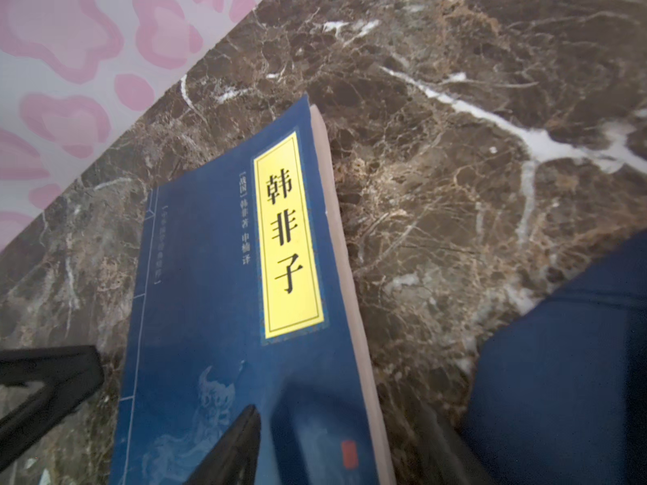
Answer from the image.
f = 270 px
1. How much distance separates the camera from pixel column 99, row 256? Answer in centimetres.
20.0 centimeters
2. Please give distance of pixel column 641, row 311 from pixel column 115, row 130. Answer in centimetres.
41.7 centimeters
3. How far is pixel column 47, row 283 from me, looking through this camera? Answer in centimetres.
21.0 centimeters
